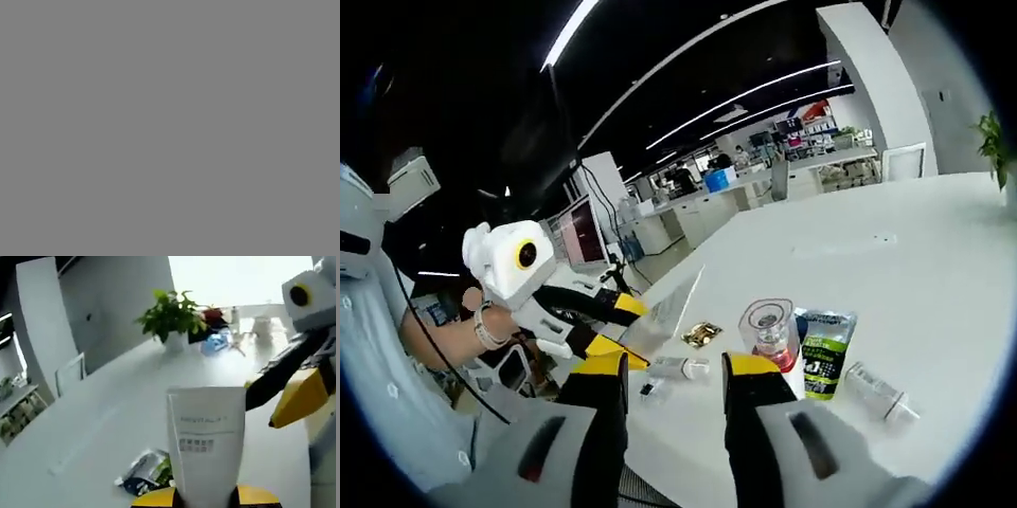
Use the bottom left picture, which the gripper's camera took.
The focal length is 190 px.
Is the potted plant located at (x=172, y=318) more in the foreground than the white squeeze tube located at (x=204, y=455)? No
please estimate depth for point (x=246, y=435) 35.0 centimeters
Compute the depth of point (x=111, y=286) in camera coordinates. 242.7 centimeters
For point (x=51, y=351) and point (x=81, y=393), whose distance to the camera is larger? Point (x=51, y=351)
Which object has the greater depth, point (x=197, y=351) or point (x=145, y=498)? Point (x=197, y=351)
